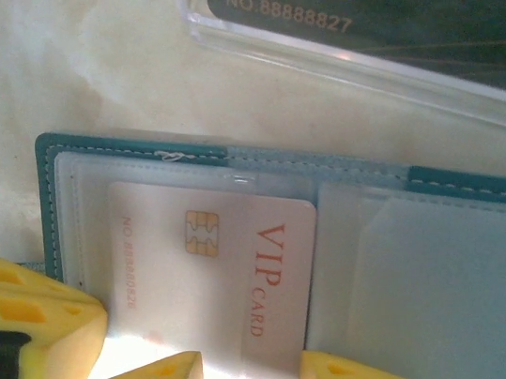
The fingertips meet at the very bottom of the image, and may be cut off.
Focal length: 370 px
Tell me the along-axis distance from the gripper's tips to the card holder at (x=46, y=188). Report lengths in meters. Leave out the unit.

0.033

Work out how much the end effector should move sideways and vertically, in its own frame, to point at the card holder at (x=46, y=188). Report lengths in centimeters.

6.0 left; 3.7 up

